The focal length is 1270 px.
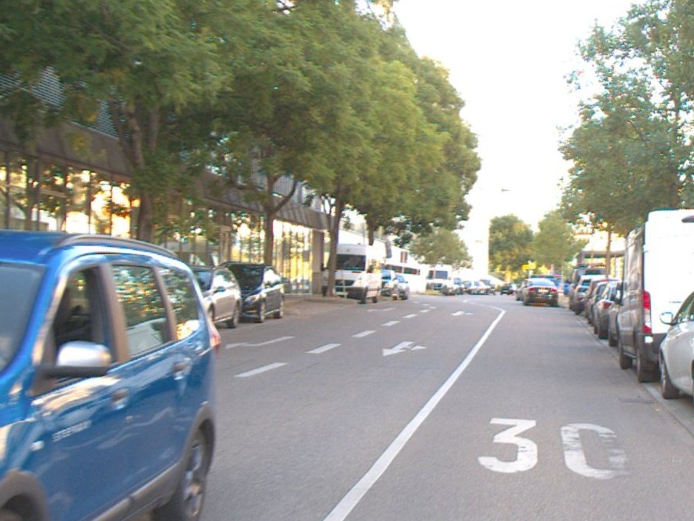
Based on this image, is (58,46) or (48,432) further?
(58,46)

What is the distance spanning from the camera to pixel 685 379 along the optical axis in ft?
52.1

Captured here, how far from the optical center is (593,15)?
2591cm

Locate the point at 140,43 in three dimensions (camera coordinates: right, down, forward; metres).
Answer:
(-2.01, -2.02, 12.59)

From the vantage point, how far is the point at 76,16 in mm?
13931

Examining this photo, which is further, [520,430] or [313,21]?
[313,21]

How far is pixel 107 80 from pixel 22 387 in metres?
11.1

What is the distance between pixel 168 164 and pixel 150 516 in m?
20.3

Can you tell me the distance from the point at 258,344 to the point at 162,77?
1448 centimetres

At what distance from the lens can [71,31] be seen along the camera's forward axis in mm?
14116

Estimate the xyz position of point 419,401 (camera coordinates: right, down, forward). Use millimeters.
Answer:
(961, 1762, 16664)

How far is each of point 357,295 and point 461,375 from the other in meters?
34.3

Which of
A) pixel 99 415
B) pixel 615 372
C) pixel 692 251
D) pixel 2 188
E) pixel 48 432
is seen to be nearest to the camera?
pixel 48 432

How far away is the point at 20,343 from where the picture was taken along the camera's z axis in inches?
242

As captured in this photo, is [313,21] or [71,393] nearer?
[71,393]

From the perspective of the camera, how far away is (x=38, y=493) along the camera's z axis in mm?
4912

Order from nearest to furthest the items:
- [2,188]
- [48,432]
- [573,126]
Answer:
[48,432] → [573,126] → [2,188]

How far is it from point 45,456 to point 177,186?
2222 cm

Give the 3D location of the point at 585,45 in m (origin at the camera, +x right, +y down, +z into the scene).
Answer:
(4.88, -4.19, 25.72)

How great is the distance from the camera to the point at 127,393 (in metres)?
6.17

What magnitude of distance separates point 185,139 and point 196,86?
12265 millimetres

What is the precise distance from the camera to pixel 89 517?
5.63 m

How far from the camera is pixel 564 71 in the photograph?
86.1ft
